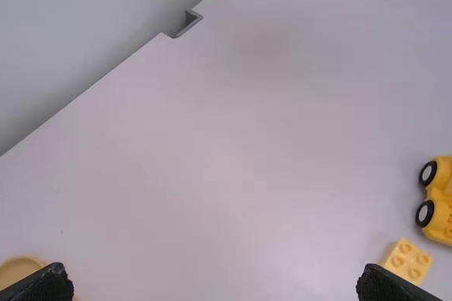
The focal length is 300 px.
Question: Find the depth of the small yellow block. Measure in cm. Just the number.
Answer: 27.7

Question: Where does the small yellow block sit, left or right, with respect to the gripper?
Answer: right

